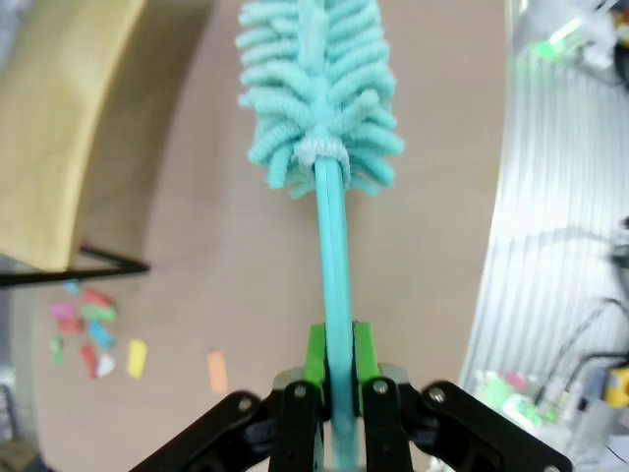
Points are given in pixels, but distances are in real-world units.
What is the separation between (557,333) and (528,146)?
0.33m

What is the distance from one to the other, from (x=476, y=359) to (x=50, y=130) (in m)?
0.64

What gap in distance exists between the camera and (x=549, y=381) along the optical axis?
0.50m

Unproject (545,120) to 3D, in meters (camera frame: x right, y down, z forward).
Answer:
(0.414, -0.222, 0.533)

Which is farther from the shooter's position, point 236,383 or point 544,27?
point 544,27

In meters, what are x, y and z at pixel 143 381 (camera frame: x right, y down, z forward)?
(-0.224, 0.178, 0.396)

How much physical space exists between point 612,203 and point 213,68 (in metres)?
0.73

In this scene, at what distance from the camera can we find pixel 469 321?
38.9 cm

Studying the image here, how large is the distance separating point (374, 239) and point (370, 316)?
0.09 m

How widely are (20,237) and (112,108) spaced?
0.25 metres

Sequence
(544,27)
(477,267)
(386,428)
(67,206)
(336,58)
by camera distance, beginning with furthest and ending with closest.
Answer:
(544,27), (477,267), (67,206), (336,58), (386,428)

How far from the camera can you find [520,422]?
44.2 centimetres

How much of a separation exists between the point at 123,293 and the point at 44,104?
249mm

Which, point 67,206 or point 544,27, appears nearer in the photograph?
point 67,206

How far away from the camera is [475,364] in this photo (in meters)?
0.52

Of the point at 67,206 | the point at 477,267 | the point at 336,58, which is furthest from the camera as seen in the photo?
the point at 477,267

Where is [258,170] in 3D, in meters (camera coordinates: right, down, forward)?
(-0.068, -0.082, 0.400)

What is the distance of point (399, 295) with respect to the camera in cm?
39.2

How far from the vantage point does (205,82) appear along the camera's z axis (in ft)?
1.32

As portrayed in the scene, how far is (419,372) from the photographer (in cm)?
38.8

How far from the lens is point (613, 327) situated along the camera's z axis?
510 millimetres

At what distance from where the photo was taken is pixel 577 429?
50.1 cm
